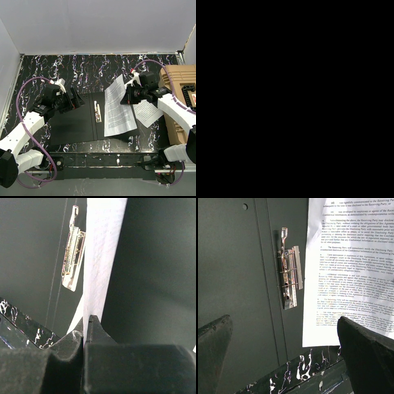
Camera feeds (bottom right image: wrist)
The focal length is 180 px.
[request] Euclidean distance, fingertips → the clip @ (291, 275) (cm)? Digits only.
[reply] 14.8
